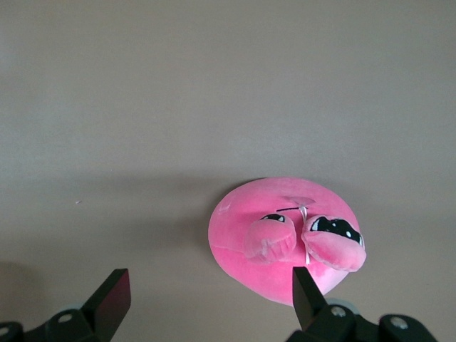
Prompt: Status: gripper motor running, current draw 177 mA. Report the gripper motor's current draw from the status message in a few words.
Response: 177 mA

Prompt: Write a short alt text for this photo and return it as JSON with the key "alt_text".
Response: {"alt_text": "A round pink plush toy on a plain grey surface, with dark gripper fingers at the bottom edge."}

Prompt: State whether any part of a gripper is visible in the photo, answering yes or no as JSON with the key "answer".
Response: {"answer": "yes"}

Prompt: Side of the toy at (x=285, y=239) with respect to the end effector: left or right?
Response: right

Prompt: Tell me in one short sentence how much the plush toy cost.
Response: I can't tell the toy's price from the photo.

